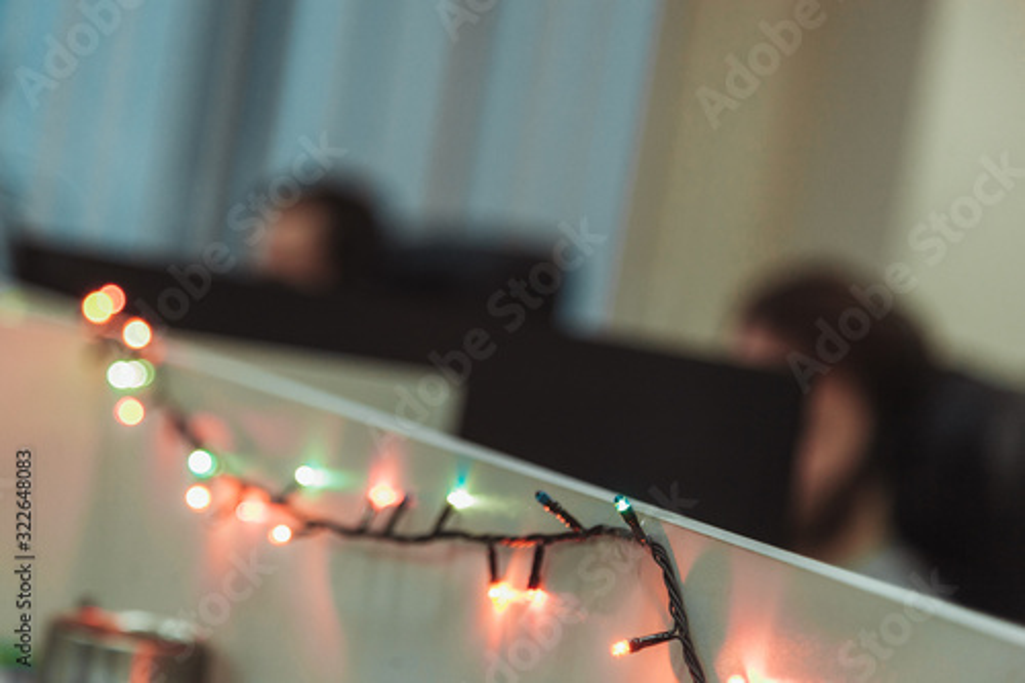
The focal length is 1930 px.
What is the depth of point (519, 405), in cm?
277.7
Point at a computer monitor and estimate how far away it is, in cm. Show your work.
Position in the image: (644, 425)
Edge pixels: (472, 380), (788, 466)
Span in the image = √((788 − 472)² + (466 − 380)²) = 327 px
Physical span ≈ 46.0 cm
Depth = focal length × physical span ÷ span in the image = 1930 × 46.0 ÷ 327 = 271.5 cm
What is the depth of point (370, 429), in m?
2.31
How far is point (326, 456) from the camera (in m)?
2.35
